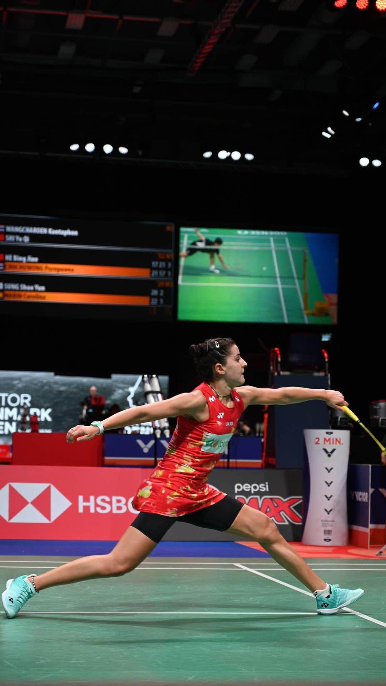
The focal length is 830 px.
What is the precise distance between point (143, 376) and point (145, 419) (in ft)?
27.4

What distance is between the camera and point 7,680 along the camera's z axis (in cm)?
352

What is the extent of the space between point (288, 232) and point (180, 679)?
14995 millimetres

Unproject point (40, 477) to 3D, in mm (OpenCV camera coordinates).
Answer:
(-1714, 1511, 9359)

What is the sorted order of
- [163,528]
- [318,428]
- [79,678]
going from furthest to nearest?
[318,428] → [163,528] → [79,678]

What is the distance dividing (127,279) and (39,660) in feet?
44.2

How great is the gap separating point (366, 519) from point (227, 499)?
4.60 m

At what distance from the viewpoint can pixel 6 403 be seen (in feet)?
61.2

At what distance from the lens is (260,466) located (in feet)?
49.1

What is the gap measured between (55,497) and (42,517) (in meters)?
0.27

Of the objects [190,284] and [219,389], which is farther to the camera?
[190,284]

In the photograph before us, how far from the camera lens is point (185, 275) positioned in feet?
57.7

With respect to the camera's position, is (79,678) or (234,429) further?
(234,429)

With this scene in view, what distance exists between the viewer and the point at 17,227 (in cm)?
1670

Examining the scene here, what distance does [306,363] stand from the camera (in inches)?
511

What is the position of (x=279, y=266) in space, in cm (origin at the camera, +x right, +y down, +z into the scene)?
(184, -162, 1775)

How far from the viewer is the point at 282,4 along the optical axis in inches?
497

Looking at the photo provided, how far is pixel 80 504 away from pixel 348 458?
10.3 feet

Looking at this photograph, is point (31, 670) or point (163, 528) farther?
point (163, 528)

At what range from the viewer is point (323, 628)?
4.76m

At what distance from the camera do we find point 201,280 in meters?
17.7

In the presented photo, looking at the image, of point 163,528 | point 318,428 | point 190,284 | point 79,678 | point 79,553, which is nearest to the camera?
point 79,678

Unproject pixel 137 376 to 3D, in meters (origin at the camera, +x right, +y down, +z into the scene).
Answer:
(-1.30, 0.78, 19.66)
